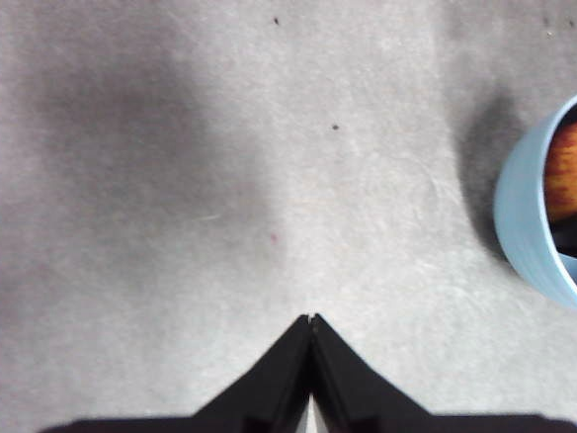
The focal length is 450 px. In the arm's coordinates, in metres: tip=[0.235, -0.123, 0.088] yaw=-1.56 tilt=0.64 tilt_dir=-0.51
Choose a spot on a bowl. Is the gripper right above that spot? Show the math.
Bowl: pixel (519, 217)
Where the gripper would land: (250, 326)
Offset right in the picture ≈ 0.121 m
Offset up in the picture ≈ 0.050 m
Picture right, in the arm's axes = (cos(yaw), sin(yaw)) = (cos(-1.56), sin(-1.56)) = (0.011, -1.000)
Picture up, in the arm's axes = (-sin(yaw), cos(yaw)) = (1.000, 0.011)
Move = offset right × picture right + offset up × picture up = 0.121 × (0.011, -1.000) + 0.050 × (1.000, 0.011) = (0.051, -0.120) m
New position = tip + move = (0.235, -0.123) + (0.051, -0.120) = (0.286, -0.243) m
Length of the move = √(0.051² + (-0.120)²) = 0.130 m
Lined up (within 0.02 m)? 0.130 ≥ 0.02, so no
